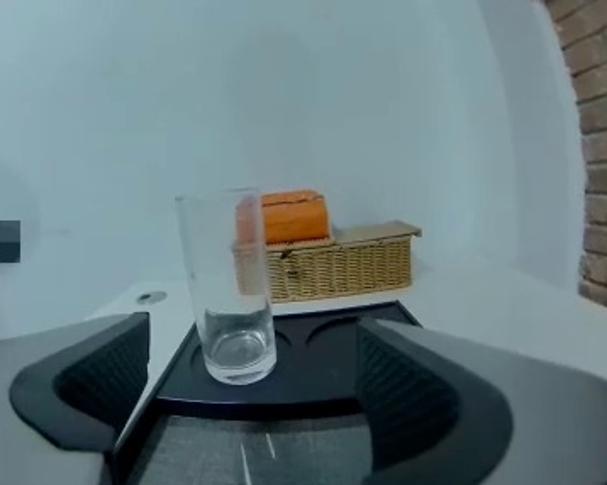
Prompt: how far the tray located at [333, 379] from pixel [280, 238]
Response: Roughly 11.0 in in a straight line.

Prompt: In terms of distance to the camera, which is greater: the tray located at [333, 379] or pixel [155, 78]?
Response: Pixel [155, 78] is further.

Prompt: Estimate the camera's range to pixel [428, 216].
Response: 21.3 in.

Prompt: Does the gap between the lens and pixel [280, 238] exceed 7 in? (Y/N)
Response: Y

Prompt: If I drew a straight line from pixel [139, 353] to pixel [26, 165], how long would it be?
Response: Around 32.5 in, point to point.

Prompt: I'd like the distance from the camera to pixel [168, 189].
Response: 19.2 in from the camera.

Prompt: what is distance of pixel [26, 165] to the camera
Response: Roughly 17.1 in.

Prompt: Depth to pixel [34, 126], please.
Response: I'd say 16.2 in.

